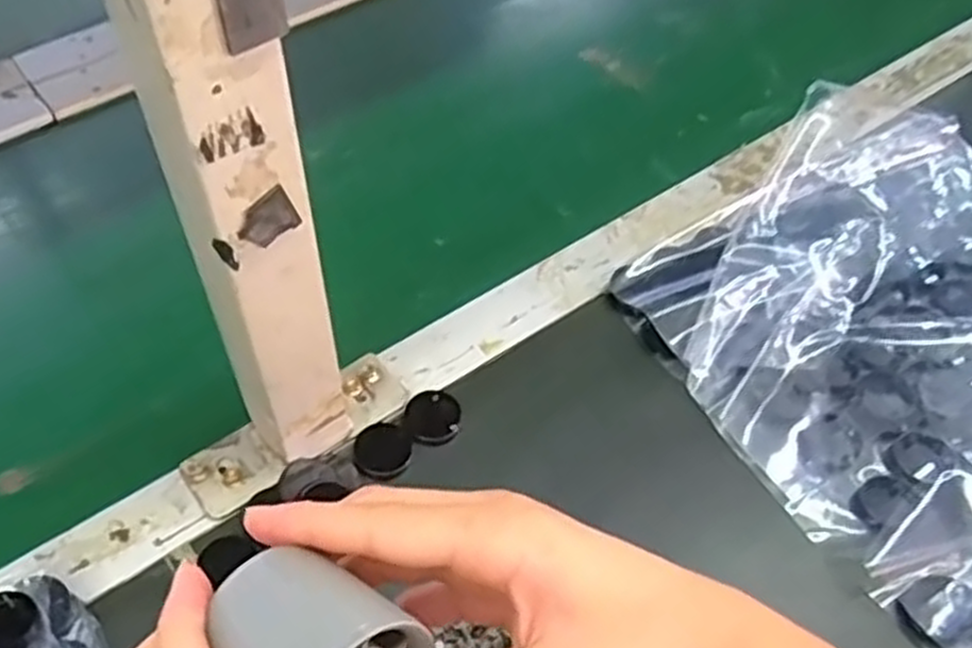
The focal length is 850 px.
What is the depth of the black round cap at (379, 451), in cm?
44.2
